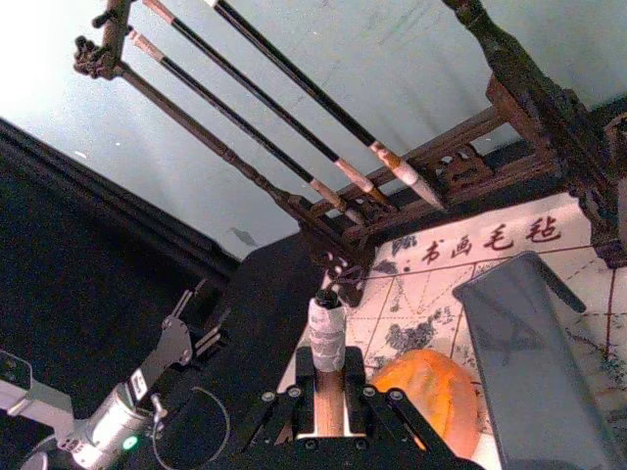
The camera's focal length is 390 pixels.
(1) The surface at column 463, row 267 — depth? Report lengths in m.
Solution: Approx. 0.325 m
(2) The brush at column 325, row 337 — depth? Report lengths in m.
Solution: Approx. 0.146 m
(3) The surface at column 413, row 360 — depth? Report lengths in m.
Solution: Approx. 0.285 m
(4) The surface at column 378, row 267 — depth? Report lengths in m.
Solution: Approx. 0.431 m
